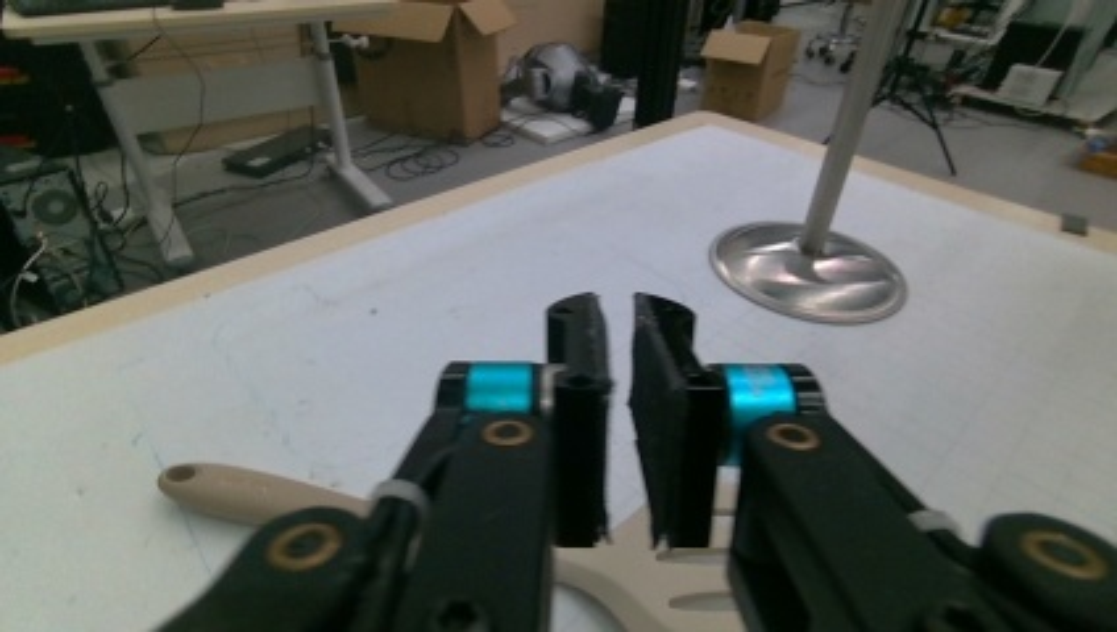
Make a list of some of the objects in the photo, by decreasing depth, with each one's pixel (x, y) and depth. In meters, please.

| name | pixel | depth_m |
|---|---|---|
| black tripod | [902, 67] | 3.035 |
| cardboard box | [746, 77] | 2.651 |
| cardboard box | [428, 69] | 2.241 |
| cardboard box | [188, 53] | 1.765 |
| white desk | [135, 109] | 1.595 |
| black computer tower | [54, 256] | 1.379 |
| round metal stand | [810, 272] | 0.435 |
| white desk | [320, 356] | 0.356 |
| beige slotted spatula | [644, 588] | 0.243 |

